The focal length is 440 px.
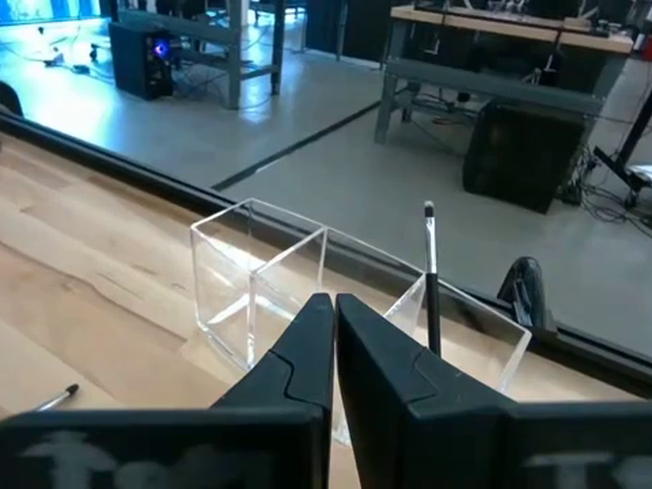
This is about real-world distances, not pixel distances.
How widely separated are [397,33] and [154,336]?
2.804 meters

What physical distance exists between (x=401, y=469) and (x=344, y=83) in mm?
4438

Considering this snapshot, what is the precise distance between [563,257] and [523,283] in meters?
1.973

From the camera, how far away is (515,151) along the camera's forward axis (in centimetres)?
235.3

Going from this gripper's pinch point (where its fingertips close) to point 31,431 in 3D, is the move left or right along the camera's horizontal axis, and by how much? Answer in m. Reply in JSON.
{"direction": "left", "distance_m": 0.026}

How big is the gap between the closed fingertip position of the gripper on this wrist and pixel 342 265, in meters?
0.252

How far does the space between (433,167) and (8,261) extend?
262.8 centimetres

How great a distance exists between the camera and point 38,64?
12.020ft

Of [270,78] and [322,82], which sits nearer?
[270,78]

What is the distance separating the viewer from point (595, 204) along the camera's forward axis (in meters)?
2.596

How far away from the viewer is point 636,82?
4.315 metres

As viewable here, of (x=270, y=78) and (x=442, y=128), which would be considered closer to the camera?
(x=442, y=128)

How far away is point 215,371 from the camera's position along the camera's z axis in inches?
10.47

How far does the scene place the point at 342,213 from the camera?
7.020 ft

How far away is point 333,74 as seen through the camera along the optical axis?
4.469 meters

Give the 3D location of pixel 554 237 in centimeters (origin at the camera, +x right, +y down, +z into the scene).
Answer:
(111.8, -3.7, 222.4)

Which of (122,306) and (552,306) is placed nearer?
(122,306)

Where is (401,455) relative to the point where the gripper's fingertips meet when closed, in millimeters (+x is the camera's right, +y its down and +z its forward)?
(7, 13, -46)

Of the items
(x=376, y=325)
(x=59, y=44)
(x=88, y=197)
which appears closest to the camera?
(x=376, y=325)

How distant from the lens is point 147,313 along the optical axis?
0.980 ft

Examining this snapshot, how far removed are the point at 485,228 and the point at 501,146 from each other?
491 mm

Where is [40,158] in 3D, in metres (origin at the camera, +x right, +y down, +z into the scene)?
(-0.322, -0.097, 0.473)

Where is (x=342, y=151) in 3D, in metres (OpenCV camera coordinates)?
(0.102, -0.588, 2.794)

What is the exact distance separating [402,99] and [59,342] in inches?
122.89

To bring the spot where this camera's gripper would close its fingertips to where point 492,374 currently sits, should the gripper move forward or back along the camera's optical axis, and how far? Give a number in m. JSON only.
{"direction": "forward", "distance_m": 0.184}

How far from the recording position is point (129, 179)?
445 mm

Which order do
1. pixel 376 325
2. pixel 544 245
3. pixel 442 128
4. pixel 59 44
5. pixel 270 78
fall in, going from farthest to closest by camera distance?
pixel 59 44 → pixel 270 78 → pixel 442 128 → pixel 544 245 → pixel 376 325
